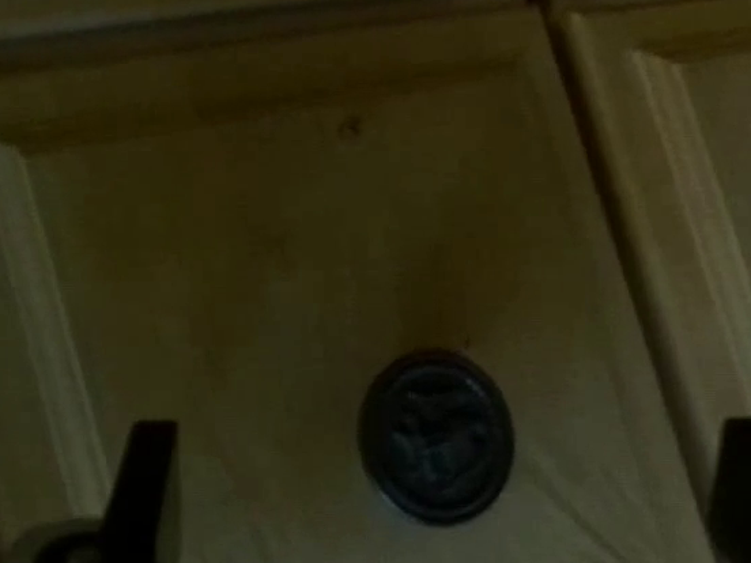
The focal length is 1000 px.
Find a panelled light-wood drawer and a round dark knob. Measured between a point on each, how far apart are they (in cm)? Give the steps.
Panelled light-wood drawer: at (230, 299), depth ≈ 18.3 cm
Round dark knob: at (437, 438), depth ≈ 17.3 cm
Difference across the image ≈ 4.4 cm
Depth difference = 18.3 - 17.3 = 1.0 cm
Distance = √(difference across the image² + depth difference²) = √(4.4² + 1.0²) = 4.5 cm
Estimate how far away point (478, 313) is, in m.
0.203
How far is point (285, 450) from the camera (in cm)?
18.5
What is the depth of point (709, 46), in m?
0.240
